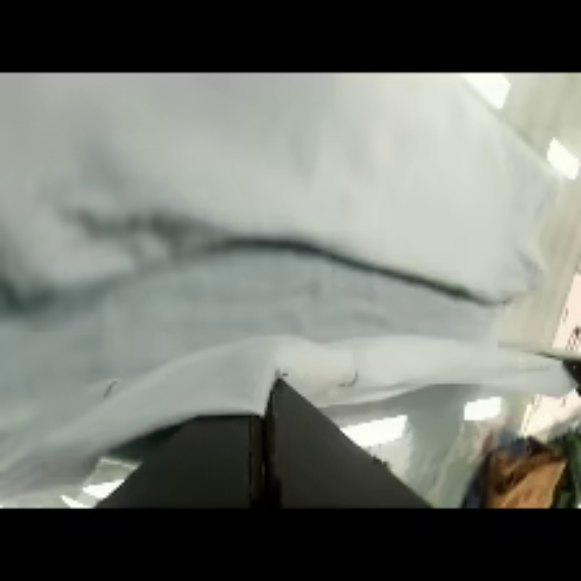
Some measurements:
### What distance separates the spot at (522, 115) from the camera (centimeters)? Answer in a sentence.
Along the camera's viewing axis, the spot at (522, 115) is 54.8 cm out.

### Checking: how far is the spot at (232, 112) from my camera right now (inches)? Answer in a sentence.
The spot at (232, 112) is at a depth of 11.0 in.

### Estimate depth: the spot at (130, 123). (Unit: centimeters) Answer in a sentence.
The distance from the camera to the spot at (130, 123) is 24.0 cm.

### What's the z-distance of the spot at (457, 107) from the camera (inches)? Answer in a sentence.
The z-distance from the camera to the spot at (457, 107) is 17.4 in.

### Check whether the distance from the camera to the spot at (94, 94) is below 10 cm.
No.

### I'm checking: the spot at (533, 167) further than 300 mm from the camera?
Yes.

